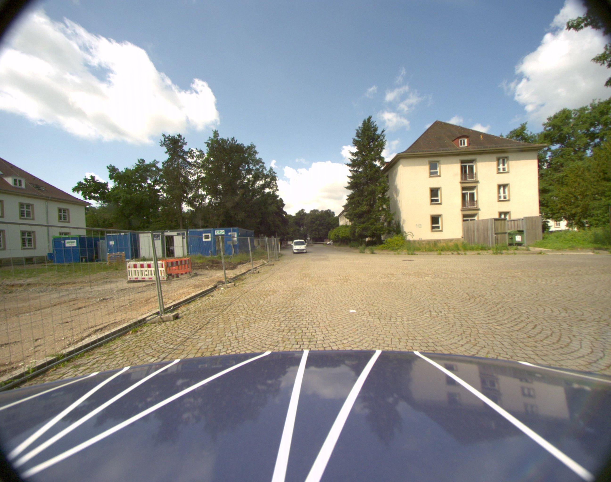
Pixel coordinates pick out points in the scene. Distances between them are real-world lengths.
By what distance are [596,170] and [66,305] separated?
4574cm

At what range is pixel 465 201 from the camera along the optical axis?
30203 mm

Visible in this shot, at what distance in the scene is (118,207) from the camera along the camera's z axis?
5753 centimetres

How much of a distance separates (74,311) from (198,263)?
9.16 meters

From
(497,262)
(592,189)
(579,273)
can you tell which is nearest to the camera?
(579,273)

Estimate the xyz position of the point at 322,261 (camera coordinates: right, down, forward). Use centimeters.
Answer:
(117, 135, 1578)

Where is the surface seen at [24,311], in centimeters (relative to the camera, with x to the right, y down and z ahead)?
(-1018, 247, 775)

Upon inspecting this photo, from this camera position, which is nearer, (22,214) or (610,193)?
(610,193)

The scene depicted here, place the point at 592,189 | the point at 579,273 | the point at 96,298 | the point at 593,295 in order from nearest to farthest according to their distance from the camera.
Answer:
1. the point at 593,295
2. the point at 579,273
3. the point at 96,298
4. the point at 592,189

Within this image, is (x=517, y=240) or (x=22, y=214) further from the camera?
(x=22, y=214)

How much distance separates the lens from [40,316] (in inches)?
275

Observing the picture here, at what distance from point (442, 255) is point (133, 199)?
72.0 m

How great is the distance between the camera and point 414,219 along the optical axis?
90.4ft

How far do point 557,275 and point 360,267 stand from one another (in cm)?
748

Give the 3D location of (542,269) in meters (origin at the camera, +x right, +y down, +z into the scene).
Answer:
(9.99, 1.10, 9.08)

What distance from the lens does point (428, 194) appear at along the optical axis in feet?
89.9

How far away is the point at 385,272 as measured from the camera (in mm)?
9931

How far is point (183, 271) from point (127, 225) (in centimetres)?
5975

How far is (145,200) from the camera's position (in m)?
49.8

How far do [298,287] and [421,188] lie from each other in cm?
2628

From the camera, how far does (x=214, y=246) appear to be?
67.4 feet

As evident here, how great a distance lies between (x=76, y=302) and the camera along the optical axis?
8747 mm

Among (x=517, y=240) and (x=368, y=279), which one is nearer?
(x=368, y=279)
